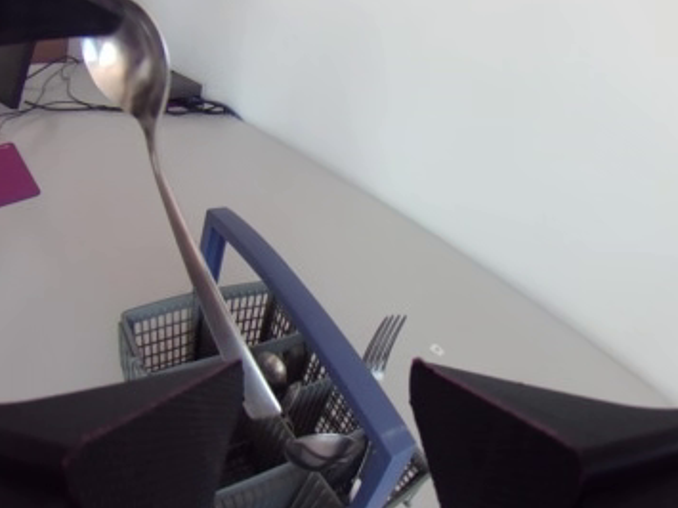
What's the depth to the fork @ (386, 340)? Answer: 0.303m.
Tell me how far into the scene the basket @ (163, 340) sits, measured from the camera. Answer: 0.349m.
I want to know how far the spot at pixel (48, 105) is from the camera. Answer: 0.858m.
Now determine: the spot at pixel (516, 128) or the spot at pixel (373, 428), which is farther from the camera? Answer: The spot at pixel (516, 128).
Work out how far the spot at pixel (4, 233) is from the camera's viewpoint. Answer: 0.484m.
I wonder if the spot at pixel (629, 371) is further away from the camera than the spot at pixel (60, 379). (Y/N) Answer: Y.
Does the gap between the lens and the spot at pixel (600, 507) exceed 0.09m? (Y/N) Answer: N.
